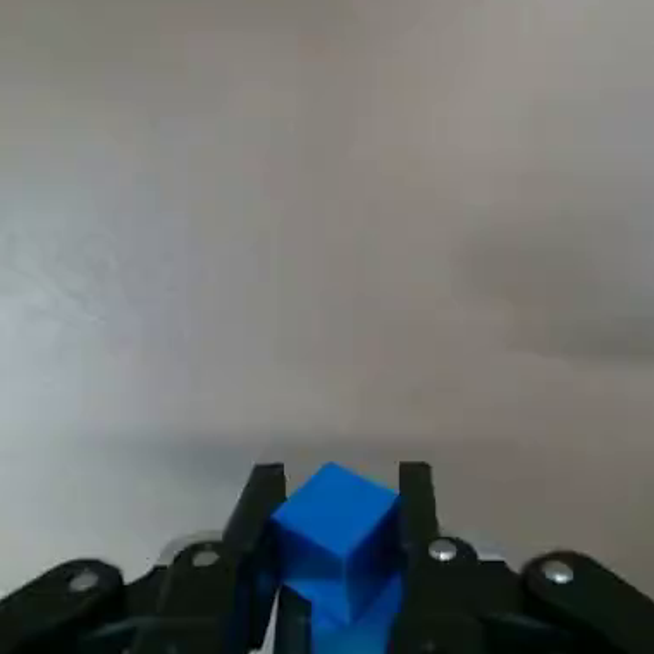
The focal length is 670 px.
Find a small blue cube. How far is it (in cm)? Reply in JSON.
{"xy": [336, 525], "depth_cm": 12.6}
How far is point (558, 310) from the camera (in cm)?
19.4
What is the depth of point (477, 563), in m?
0.105
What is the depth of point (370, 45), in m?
0.176
